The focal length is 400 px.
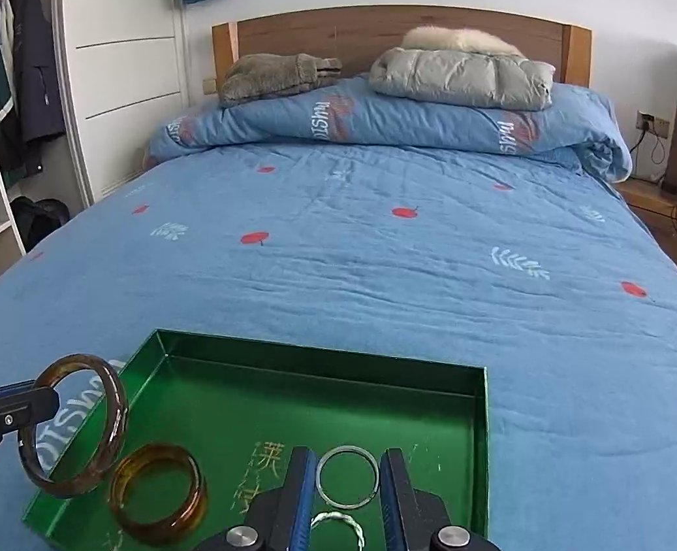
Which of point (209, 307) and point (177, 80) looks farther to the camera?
point (177, 80)

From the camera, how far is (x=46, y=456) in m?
0.26

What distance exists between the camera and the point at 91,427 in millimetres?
261

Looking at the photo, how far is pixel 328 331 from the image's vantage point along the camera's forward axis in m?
0.40

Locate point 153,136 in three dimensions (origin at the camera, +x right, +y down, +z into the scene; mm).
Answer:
(-660, -529, 1297)

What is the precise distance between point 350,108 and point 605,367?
1025 millimetres

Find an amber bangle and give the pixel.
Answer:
[115, 425]

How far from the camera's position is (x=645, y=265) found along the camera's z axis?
542 mm

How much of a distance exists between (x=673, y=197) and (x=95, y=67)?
2.26 metres

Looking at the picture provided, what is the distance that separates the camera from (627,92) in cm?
123.5

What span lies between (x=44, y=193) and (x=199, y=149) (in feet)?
2.45

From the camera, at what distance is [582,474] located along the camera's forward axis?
0.23 metres

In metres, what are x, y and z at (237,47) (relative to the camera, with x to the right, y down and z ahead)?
(-0.442, -1.046, 1.567)

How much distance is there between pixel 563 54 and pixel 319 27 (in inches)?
37.77

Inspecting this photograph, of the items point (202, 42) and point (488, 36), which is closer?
point (488, 36)

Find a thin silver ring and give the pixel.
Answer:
(347, 476)

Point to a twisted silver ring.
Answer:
(334, 542)

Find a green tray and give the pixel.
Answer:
(474, 431)

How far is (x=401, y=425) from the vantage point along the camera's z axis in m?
0.28

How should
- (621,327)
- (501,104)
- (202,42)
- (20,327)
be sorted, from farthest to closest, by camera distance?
(202,42)
(501,104)
(20,327)
(621,327)

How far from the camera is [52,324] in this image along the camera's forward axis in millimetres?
445
